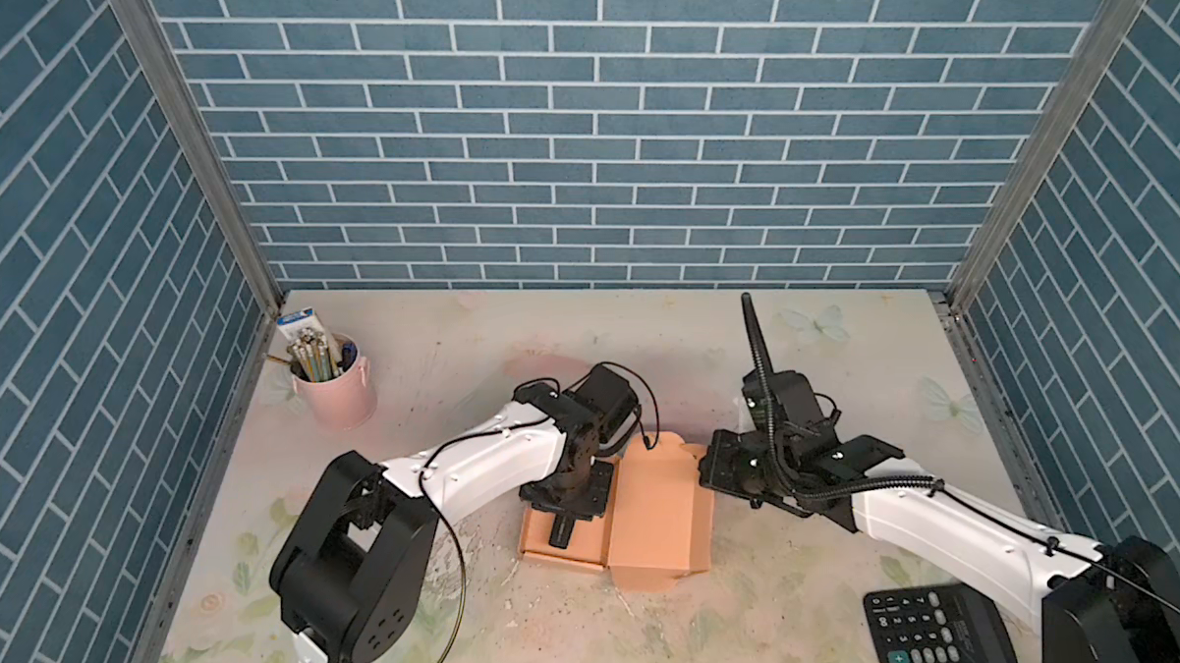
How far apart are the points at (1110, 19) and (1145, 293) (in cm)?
34.1
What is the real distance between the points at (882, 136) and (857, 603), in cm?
64.8
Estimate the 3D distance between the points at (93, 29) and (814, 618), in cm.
109.8
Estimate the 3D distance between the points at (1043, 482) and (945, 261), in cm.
38.9
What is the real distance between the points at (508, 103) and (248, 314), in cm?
57.6
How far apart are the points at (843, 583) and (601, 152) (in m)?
0.68
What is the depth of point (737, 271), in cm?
123.7
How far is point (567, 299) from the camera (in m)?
1.24
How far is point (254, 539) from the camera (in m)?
0.96
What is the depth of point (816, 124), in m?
1.02
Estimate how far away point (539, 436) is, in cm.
63.4
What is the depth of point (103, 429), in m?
0.84
